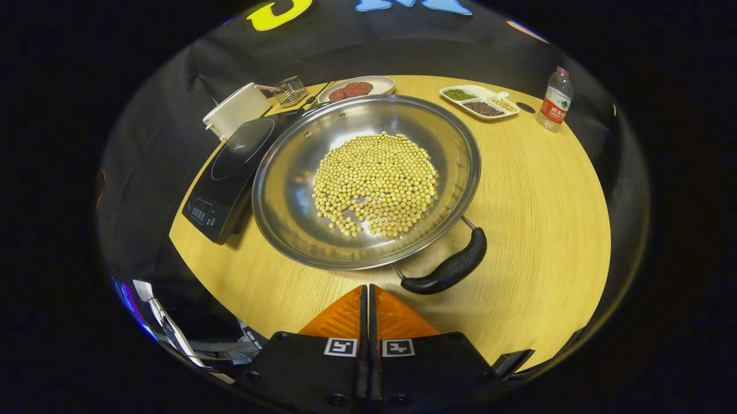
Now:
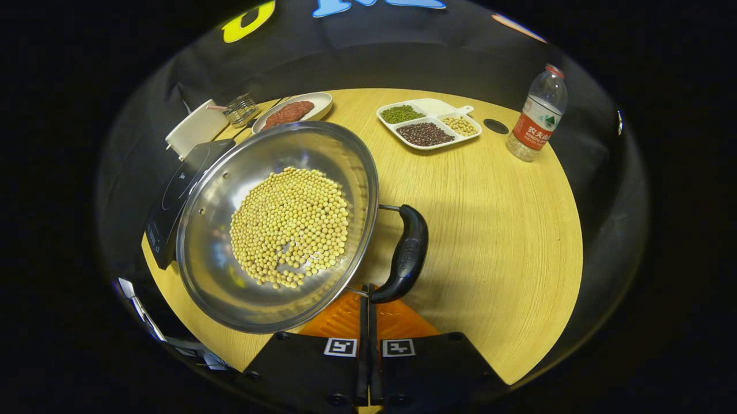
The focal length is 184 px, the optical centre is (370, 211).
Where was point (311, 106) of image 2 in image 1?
[371, 86]
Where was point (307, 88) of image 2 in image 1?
[352, 74]
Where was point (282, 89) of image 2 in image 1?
[327, 75]
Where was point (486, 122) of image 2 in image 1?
[517, 104]
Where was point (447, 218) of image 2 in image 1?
[518, 162]
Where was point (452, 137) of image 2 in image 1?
[502, 112]
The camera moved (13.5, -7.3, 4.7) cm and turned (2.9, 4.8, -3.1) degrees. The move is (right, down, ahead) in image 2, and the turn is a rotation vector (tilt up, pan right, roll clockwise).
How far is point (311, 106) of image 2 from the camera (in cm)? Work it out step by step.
In image 1: (371, 86)
Lens distortion: too large to triangulate
Estimated depth: about 36.5 cm
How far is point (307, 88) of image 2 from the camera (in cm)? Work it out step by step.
In image 1: (352, 74)
Lens distortion: too large to triangulate
Estimated depth: about 44.5 cm
